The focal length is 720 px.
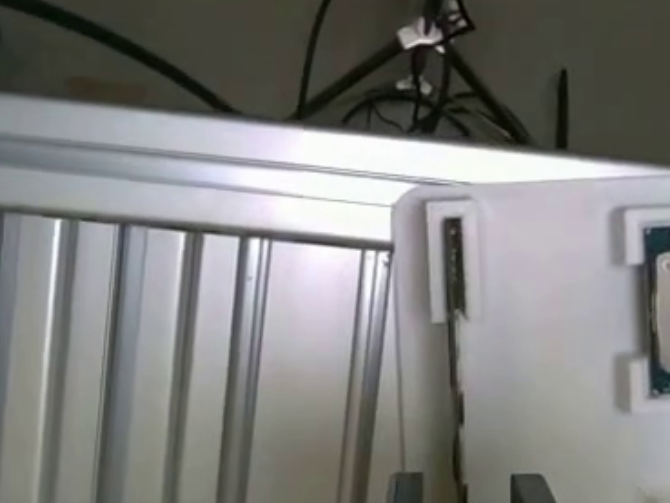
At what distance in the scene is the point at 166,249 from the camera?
0.795 feet

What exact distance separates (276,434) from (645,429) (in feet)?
0.399

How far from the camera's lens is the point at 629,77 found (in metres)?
1.060

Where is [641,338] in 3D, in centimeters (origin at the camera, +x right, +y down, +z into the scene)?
(9.9, 2.8, 22.3)

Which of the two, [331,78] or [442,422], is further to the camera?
[331,78]

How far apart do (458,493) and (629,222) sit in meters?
0.101

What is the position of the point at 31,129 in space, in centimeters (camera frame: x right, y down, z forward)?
(-9.8, -4.0, 24.2)

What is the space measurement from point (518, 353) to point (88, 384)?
0.141 meters

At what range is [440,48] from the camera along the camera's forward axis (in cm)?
69.8

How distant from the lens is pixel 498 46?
1072 millimetres

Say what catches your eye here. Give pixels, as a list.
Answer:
- ram [456, 333]

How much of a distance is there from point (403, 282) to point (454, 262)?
0.029m

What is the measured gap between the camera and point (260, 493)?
0.803 feet

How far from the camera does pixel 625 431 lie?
22.5cm

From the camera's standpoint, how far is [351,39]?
3.567 ft

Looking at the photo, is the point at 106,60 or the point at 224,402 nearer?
the point at 224,402

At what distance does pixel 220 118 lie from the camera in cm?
23.8
